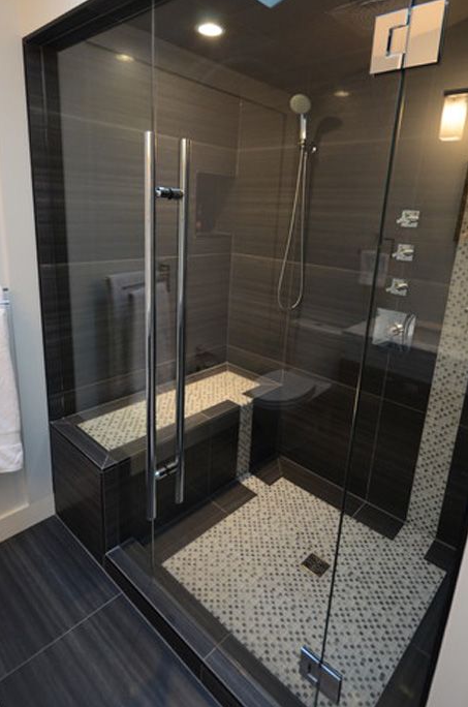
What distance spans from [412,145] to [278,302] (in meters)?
1.05

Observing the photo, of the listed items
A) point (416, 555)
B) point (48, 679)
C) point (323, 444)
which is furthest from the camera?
point (323, 444)

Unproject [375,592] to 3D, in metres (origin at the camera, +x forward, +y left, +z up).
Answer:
(1.66, -0.54, -0.90)

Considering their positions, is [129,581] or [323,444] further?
[323,444]

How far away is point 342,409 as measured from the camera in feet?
7.33

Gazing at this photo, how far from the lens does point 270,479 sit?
234 centimetres

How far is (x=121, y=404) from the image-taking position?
6.86ft

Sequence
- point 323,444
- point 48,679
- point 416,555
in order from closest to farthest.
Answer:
point 48,679
point 416,555
point 323,444

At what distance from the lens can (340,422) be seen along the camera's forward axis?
7.38ft

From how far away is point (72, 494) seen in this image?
6.27 feet

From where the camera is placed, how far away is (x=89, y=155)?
1.69 metres

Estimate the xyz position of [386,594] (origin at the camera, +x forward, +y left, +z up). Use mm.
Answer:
(1660, -579, -907)

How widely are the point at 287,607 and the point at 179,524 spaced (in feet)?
1.93

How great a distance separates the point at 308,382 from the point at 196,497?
86 cm

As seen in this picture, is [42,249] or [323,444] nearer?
[42,249]

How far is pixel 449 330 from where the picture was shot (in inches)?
68.2

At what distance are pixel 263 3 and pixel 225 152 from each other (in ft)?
2.42

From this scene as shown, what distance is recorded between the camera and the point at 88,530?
1.87 m

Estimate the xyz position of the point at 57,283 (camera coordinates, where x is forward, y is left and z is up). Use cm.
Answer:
(179, 79, 32)

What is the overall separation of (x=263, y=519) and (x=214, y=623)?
58cm

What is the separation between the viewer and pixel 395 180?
1715 mm

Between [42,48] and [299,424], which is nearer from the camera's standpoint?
[42,48]

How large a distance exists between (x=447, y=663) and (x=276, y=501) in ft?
4.68
